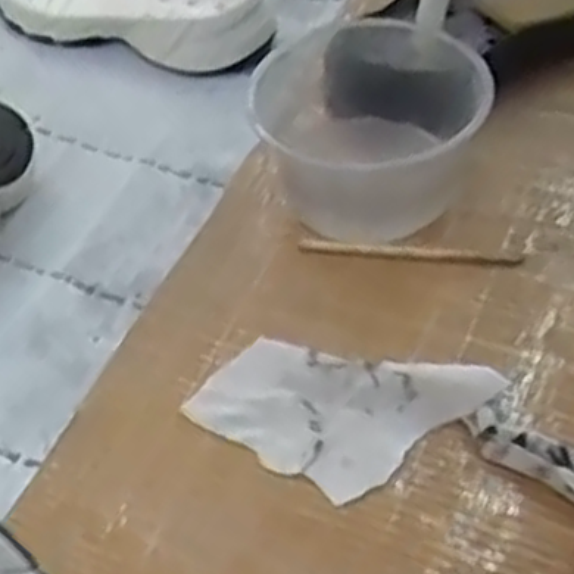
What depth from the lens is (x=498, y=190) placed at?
0.651 meters

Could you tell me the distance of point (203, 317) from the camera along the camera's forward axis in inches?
22.84

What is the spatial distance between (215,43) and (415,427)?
0.398 m

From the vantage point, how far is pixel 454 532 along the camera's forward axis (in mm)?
483

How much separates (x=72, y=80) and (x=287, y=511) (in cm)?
44.5

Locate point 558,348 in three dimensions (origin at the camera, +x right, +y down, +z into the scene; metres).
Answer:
(0.144, 0.033, 0.557)

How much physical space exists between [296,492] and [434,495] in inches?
2.62

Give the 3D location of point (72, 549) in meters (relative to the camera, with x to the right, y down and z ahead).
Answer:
(-0.103, 0.126, 0.481)

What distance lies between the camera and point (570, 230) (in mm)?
617

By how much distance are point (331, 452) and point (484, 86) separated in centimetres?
23.2

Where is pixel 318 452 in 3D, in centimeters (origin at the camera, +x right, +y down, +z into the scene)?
(1.6, 8.3, 51.1)

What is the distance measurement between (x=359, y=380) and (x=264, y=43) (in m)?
0.373

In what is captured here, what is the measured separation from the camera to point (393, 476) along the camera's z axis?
50.2 cm

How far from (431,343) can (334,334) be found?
2.12 inches

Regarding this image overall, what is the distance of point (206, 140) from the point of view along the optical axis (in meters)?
0.741

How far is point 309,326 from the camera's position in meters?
0.581

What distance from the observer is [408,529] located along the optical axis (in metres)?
0.485

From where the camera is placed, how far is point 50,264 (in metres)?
0.664
